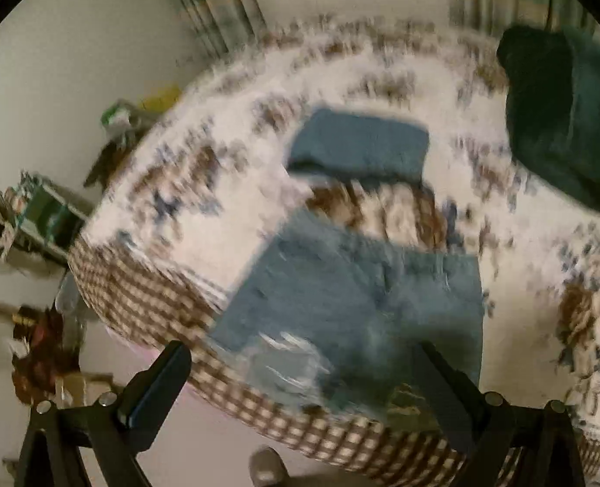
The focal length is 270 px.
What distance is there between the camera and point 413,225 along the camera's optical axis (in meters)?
0.498

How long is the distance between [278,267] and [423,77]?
2.655 feet

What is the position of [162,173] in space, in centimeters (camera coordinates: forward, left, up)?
(75.7, 44.1, 23.3)

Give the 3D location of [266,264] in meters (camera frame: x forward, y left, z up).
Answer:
(0.520, 0.066, -0.041)

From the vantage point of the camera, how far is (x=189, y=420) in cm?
84.2

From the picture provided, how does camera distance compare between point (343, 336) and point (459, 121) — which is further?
point (459, 121)

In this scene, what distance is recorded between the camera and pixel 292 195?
1.920 ft

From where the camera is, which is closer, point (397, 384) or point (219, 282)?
point (397, 384)

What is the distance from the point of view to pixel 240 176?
2.137 ft

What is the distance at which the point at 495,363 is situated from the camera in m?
0.343

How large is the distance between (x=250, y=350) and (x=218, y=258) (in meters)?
0.214

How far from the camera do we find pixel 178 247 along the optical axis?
596 millimetres

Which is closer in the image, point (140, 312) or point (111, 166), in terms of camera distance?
point (140, 312)

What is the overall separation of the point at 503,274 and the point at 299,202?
0.457 meters

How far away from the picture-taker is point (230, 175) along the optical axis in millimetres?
664

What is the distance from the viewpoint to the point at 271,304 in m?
0.478

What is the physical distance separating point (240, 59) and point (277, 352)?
1.332 metres
